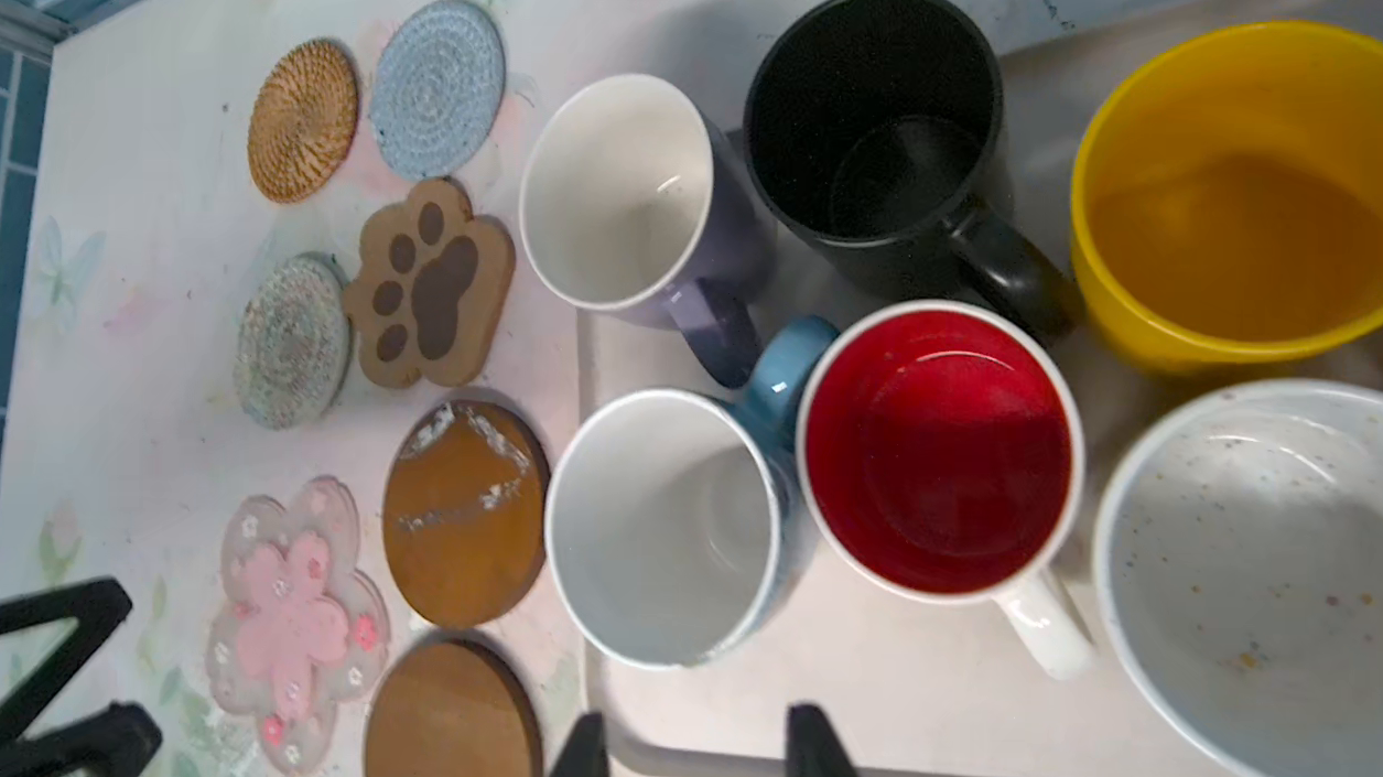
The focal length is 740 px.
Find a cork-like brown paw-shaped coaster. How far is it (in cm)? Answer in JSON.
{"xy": [433, 279], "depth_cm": 43.9}
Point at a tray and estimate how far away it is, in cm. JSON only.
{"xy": [984, 738], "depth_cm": 28.3}
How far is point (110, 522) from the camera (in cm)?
55.2
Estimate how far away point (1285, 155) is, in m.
0.236
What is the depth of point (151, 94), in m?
0.619
